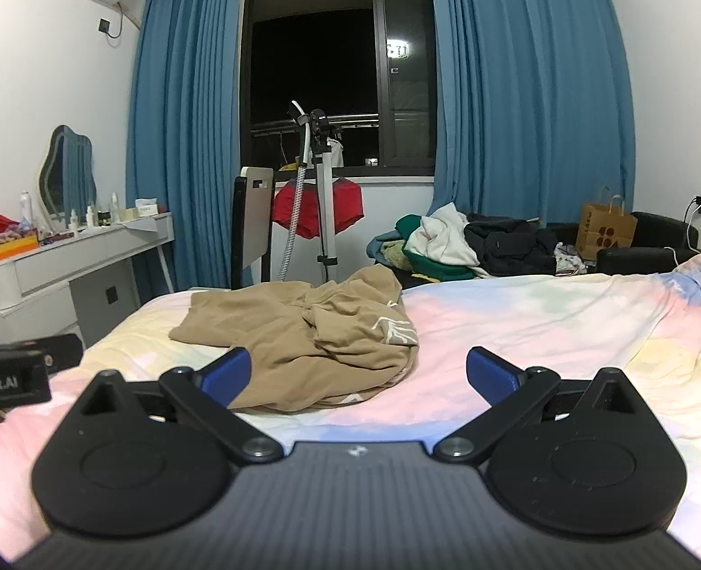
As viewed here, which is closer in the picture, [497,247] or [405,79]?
[497,247]

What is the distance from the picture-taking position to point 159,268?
1911 millimetres

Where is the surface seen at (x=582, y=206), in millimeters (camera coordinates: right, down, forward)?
(1246, -414, 1462)

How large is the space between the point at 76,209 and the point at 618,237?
2.84 m

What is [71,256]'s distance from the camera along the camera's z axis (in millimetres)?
1028

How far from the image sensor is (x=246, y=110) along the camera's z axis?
1.87 m

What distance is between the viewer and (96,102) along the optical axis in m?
1.37

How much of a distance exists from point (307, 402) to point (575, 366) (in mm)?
366

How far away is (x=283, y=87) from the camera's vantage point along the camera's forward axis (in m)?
1.84

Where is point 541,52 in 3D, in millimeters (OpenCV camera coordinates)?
(988, -1201, 1226)

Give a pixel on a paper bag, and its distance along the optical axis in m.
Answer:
(604,231), 1.291 m

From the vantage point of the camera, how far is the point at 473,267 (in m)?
1.16

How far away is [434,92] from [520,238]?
104.6 centimetres

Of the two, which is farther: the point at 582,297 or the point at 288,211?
the point at 288,211

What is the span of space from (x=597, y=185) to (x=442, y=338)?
5.365 ft

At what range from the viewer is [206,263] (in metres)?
1.95

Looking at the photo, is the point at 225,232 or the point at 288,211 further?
the point at 225,232

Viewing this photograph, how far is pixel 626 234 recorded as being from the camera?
1.25 meters
